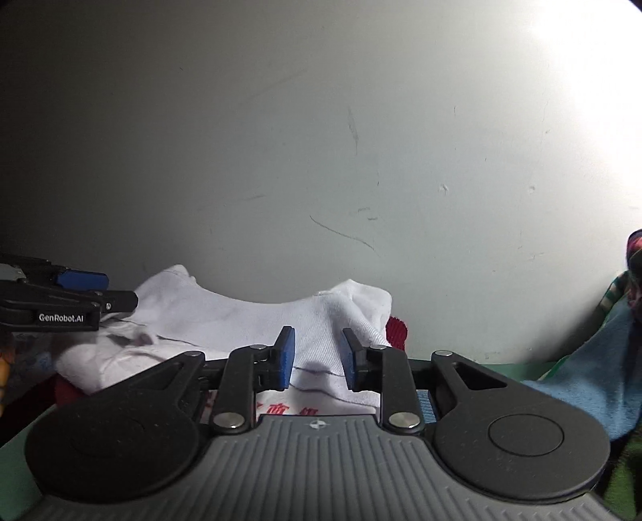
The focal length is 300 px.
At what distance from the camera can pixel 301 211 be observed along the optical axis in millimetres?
275

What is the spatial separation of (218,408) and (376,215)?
221 millimetres

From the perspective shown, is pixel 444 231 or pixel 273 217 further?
pixel 273 217

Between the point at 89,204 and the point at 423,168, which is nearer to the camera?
the point at 423,168

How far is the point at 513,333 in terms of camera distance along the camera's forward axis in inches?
9.67

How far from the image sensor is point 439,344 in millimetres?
273

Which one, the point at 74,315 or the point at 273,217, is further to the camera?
the point at 273,217

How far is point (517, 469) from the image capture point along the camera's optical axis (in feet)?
0.12

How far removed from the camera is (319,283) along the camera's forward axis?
0.29 meters

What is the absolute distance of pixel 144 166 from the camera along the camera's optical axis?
316 millimetres

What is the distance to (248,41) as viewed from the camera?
0.762 feet

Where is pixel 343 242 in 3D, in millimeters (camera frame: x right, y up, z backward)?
(22, 18, -272)

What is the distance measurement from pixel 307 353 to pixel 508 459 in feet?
0.49

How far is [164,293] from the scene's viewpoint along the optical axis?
254mm

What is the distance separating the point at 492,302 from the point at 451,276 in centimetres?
5.0

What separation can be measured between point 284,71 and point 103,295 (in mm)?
243

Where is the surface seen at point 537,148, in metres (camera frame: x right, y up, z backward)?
(0.185, 0.097, -0.192)
